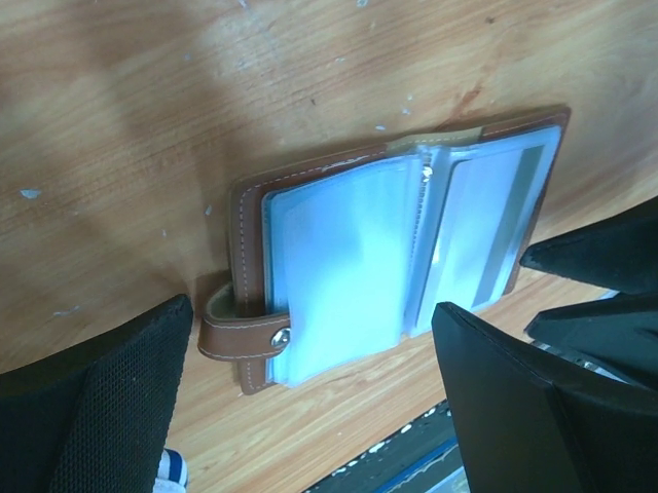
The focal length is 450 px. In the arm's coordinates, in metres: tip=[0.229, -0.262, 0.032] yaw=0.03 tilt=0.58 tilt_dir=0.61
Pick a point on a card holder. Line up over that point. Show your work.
Card holder: at (307, 272)
Going straight down, the gripper lands at: (298, 289)
Error right in the image ≈ 0.003 m
Error up in the image ≈ 0.006 m
Image right, in the arm's axes = (cos(yaw), sin(yaw)) = (cos(0.03), sin(0.03)) = (1.000, 0.030)
Image up, in the arm's axes = (-sin(yaw), cos(yaw)) = (-0.030, 1.000)
Move = error right × image right + error up × image up = 0.003 × (1.000, 0.030) + 0.006 × (-0.030, 1.000) = (0.003, 0.006) m
Target = tip + move = (0.229, -0.262) + (0.003, 0.006) = (0.232, -0.256) m
Distance to move = √(0.003² + 0.006²) = 0.007 m
Already lined up (within 0.02 m)? 0.007 < 0.02, so yes
